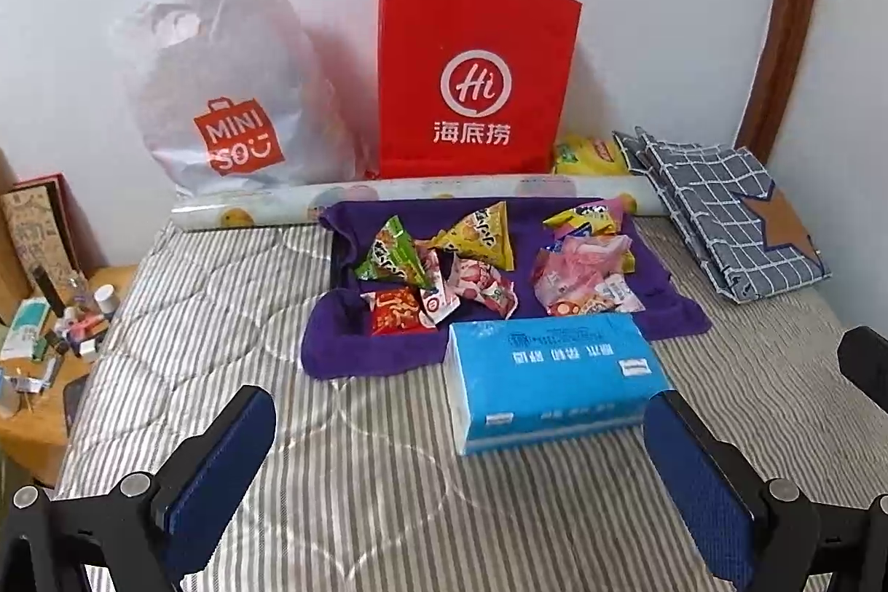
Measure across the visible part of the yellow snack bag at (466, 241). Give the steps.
Real size ~ 8.4 cm
Edge pixels: (426, 247), (507, 235)
Size in pixels = sqrt((507 - 426)**2 + (247 - 235)**2) = 82 px
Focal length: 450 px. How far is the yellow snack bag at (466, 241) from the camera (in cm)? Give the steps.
Depth = focal length * real size / size in pixels = 450 * 8.4 / 82 = 46.1 cm
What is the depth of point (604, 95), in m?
0.653
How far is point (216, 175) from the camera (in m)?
0.465
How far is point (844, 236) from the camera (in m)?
0.539
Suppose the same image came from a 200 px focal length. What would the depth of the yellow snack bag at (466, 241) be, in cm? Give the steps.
Depth = focal length * real size / size in pixels = 200 * 8.4 / 82 = 20.5 cm
